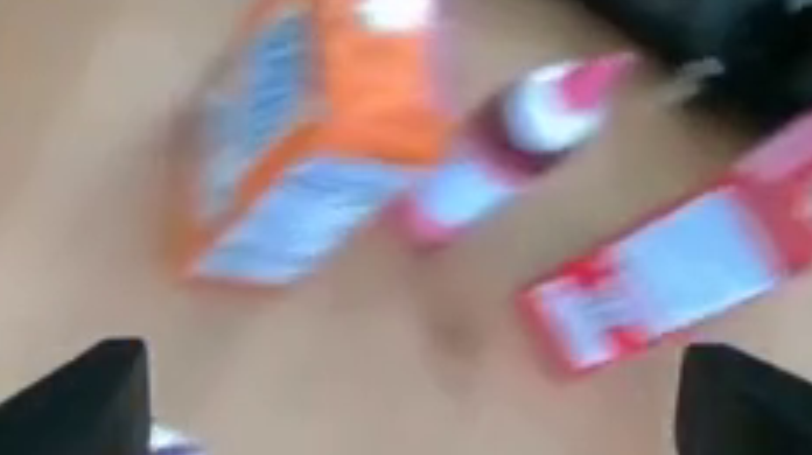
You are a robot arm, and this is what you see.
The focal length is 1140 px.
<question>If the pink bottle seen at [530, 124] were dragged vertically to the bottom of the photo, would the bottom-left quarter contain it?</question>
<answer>No.</answer>
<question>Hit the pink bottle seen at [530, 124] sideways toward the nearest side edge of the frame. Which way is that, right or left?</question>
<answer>Right.</answer>
